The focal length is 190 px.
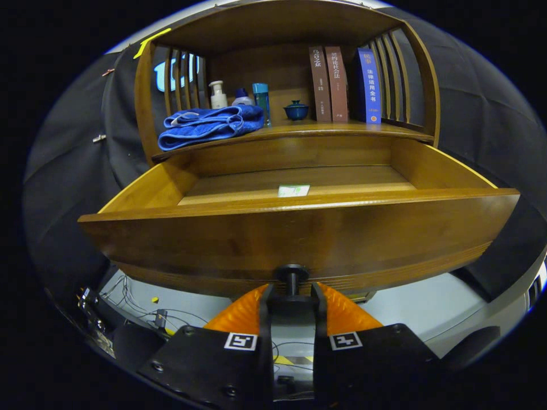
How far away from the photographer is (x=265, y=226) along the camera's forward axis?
0.369ft

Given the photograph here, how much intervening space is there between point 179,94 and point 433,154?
1.829 ft

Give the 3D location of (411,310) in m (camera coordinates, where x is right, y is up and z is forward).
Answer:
(0.438, -0.397, 0.382)

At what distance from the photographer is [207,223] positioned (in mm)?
114

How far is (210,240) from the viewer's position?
122mm

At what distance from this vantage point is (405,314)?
0.379 metres

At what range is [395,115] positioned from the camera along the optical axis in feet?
1.079

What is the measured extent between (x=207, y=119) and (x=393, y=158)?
0.404 metres

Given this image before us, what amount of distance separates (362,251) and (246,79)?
643 mm

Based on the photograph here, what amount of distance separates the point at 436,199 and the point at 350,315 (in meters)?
0.105

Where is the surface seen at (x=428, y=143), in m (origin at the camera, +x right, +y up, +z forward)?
(0.273, 0.134, 0.231)

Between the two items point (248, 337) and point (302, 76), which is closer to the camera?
point (248, 337)

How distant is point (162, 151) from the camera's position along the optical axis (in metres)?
0.293

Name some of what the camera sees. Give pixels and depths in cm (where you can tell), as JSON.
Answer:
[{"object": "folded towel", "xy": [208, 125], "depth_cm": 27.0}, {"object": "lidded cup", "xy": [296, 110], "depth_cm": 42.5}, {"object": "drawer", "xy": [296, 228], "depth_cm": 11.1}, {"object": "countertop", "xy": [325, 131], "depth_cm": 24.7}, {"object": "small card", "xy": [293, 191]}, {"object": "knob", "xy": [292, 274]}]

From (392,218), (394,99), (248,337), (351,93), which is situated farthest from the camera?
(351,93)

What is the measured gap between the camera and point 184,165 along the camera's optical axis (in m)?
0.378

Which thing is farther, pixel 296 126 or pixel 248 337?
pixel 296 126

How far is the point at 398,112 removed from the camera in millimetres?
318
